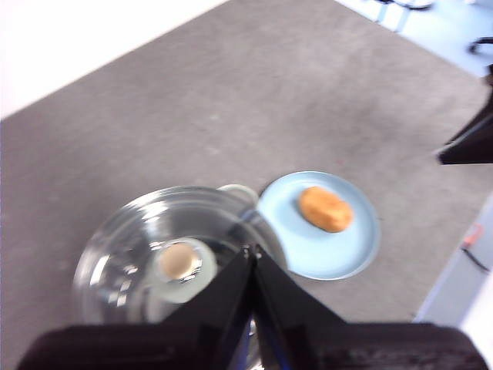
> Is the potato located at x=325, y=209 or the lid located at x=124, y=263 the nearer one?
the lid
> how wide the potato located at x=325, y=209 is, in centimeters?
approximately 6.2cm
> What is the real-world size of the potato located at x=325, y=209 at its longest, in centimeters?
approximately 9.7cm
